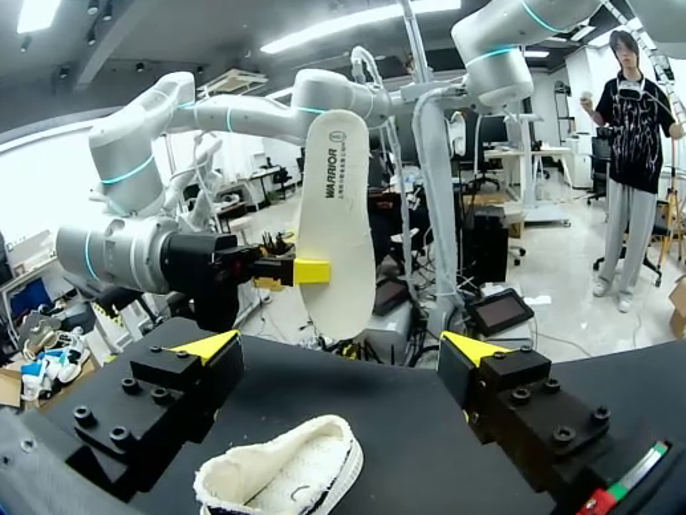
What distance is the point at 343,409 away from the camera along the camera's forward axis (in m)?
0.332

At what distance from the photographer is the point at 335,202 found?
0.945 feet

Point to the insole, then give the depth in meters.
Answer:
(339, 224), 0.291 meters

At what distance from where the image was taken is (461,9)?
2546 millimetres

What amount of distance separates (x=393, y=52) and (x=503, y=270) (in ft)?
16.165

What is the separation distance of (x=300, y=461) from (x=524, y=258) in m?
2.399

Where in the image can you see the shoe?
(280,482)

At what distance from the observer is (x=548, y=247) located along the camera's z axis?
208.0cm

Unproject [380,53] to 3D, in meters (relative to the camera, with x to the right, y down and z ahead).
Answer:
(0.717, -3.856, 4.282)

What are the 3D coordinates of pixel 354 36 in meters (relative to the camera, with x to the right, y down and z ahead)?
(0.207, -3.721, 3.667)

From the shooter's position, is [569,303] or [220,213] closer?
[569,303]

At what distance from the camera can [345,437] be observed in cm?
24.3

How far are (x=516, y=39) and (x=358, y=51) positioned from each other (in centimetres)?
63.2

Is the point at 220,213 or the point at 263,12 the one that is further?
the point at 263,12

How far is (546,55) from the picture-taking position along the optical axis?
309.0cm

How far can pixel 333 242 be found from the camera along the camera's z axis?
11.58 inches

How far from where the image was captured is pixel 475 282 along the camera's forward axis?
135.4 cm

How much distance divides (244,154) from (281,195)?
135.2 centimetres

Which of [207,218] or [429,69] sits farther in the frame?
[207,218]
